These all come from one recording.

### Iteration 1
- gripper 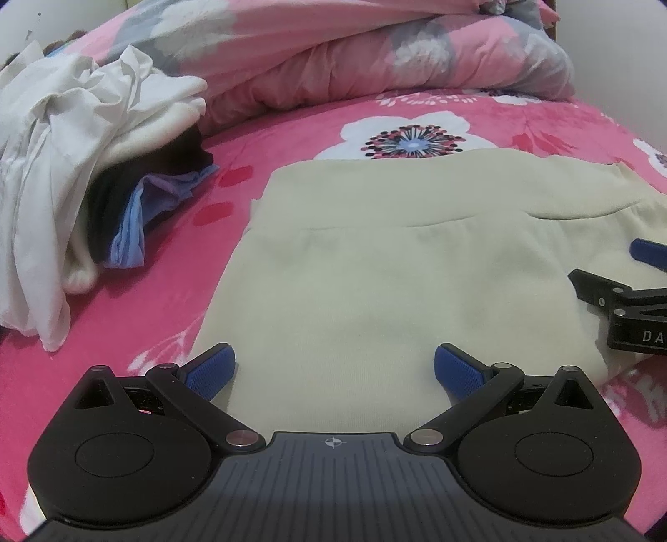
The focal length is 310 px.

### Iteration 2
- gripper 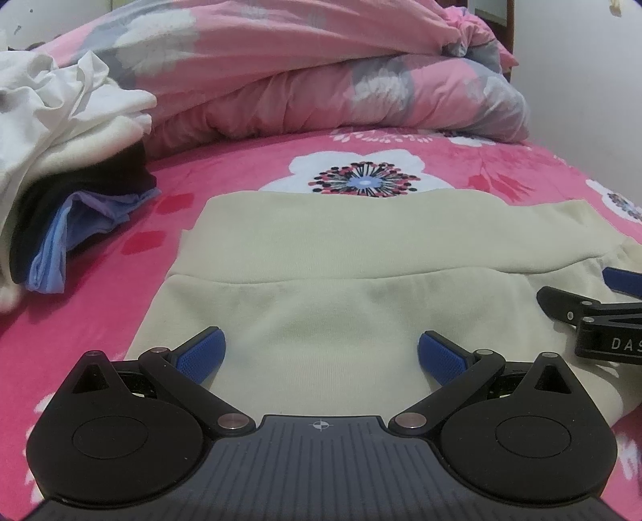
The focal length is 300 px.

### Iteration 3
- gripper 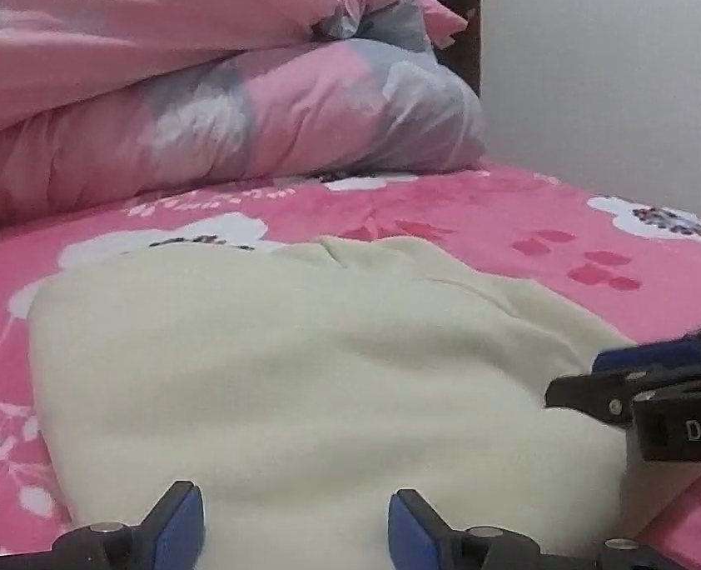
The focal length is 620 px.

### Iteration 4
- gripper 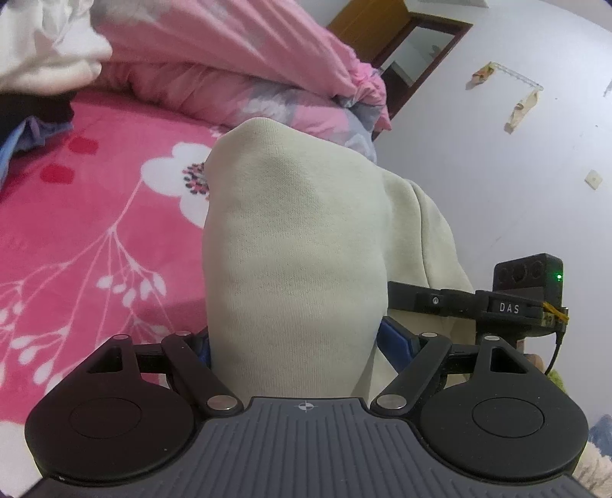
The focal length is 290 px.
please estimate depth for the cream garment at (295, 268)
Approximately 11.1 cm.
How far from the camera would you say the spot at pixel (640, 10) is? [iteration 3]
Approximately 147.1 cm.
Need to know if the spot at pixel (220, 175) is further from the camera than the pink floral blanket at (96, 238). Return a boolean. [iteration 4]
False
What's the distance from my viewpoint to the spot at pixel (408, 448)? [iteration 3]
Approximately 16.2 cm.
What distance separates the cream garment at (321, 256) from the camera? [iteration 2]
Approximately 16.9 cm.
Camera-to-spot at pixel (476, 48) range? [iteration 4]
Approximately 143.0 cm.
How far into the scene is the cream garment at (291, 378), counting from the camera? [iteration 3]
Approximately 19.8 cm.
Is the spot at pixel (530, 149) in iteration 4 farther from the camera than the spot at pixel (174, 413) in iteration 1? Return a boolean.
True
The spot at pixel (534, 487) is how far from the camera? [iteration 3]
Approximately 15.6 cm.
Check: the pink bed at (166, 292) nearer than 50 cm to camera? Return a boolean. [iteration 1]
True
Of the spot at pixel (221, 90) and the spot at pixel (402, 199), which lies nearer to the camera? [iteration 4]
The spot at pixel (402, 199).
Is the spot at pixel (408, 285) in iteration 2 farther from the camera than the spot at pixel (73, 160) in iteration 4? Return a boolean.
False
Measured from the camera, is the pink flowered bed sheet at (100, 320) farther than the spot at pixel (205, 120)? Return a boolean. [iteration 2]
False
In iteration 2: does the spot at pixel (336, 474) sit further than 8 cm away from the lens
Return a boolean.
False
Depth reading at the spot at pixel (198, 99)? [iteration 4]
Approximately 50.5 cm.
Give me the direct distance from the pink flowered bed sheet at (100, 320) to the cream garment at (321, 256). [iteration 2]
Approximately 16.0 cm.
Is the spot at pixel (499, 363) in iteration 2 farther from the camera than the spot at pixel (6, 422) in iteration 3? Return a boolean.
False
